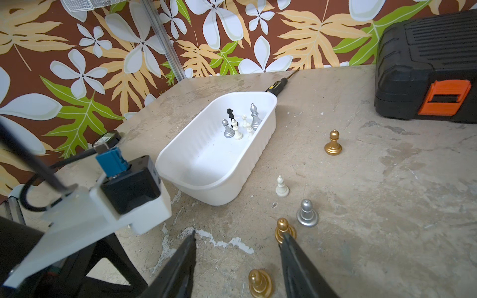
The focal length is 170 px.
With y pointing up, when moving the mouse from the gold pawn near (260,284) to the silver pawn near (306,213), is the vertical offset negative or positive?

positive

With y growing downward, would a filter keeping objects whose y is smaller than the y of the gold pawn near (260,284) keep the silver pawn near (306,213)?

yes

